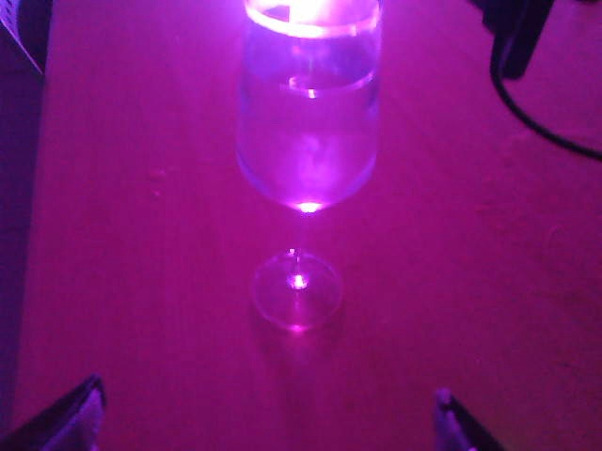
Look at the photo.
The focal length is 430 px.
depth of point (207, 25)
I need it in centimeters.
63.0
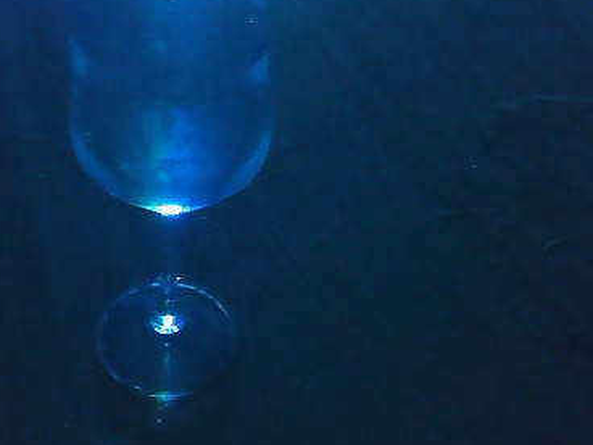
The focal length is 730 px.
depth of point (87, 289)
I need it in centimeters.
39.9
